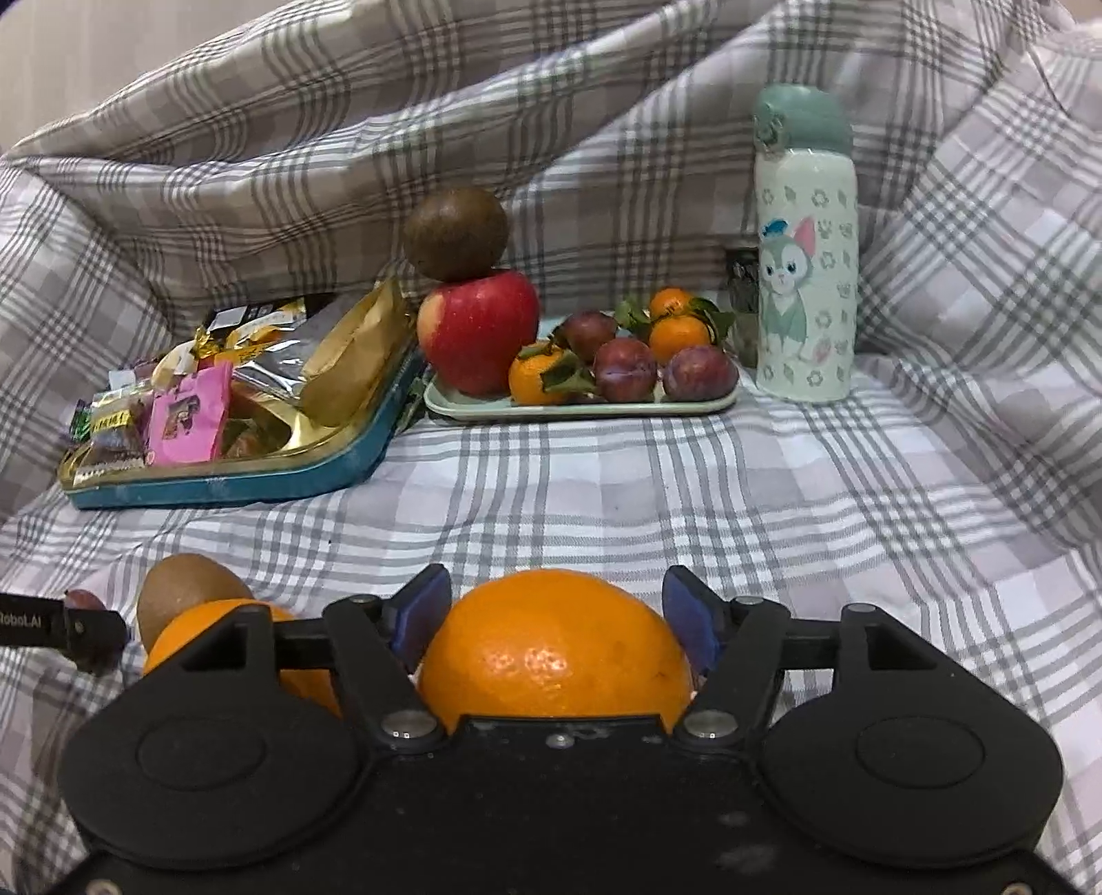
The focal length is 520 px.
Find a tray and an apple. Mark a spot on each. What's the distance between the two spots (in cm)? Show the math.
Tray: at (441, 399), depth ≈ 30.6 cm
Apple: at (472, 328), depth ≈ 28.3 cm
Gap in the image plane ≈ 4.4 cm
Depth gap = 30.6 - 28.3 = 2.3 cm
Distance = sqrt(gap in the image plane^2 + depth gap^2) = sqrt(4.4^2 + 2.3^2) = 5.0 cm
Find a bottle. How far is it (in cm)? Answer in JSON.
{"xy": [805, 178], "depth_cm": 23.1}
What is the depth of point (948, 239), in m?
0.231
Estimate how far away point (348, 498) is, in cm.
24.6
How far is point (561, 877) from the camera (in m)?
0.034
